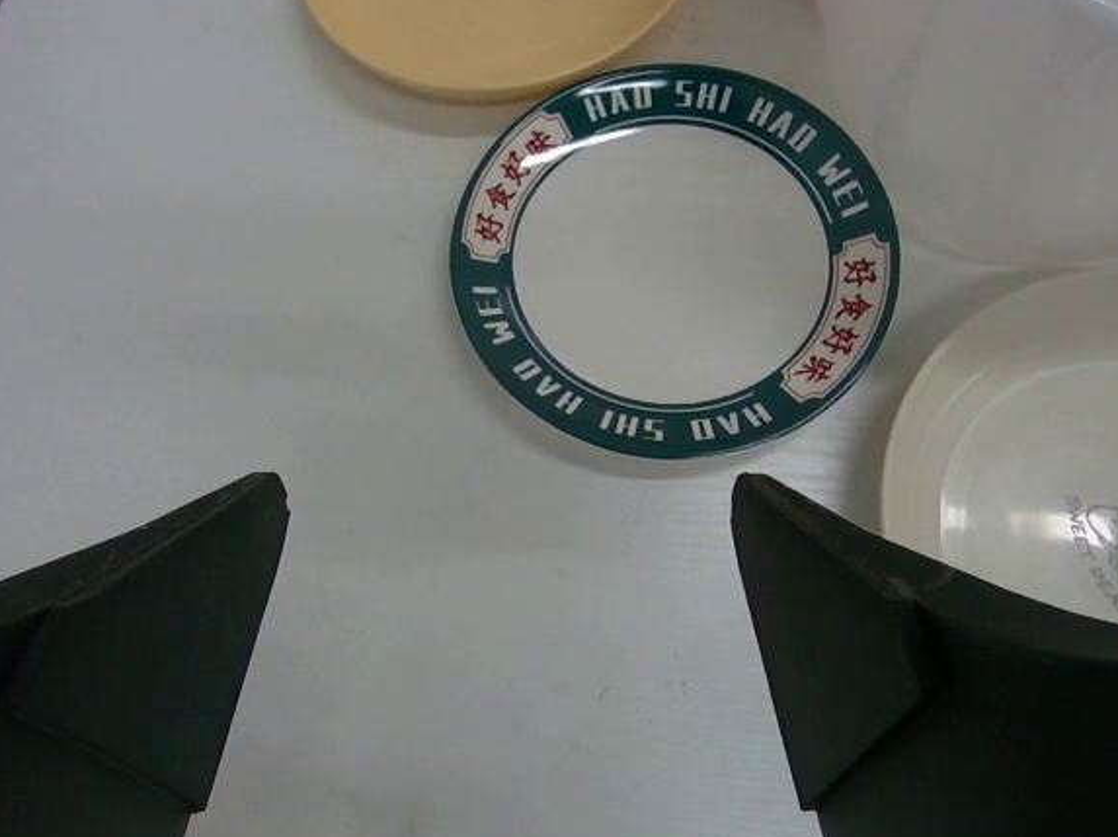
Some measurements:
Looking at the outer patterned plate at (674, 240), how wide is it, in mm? 180mm.
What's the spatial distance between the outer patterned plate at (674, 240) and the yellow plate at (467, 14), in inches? 6.3in.
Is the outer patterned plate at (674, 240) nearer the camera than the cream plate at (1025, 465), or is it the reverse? The cream plate.
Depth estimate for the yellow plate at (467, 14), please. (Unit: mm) 374mm.
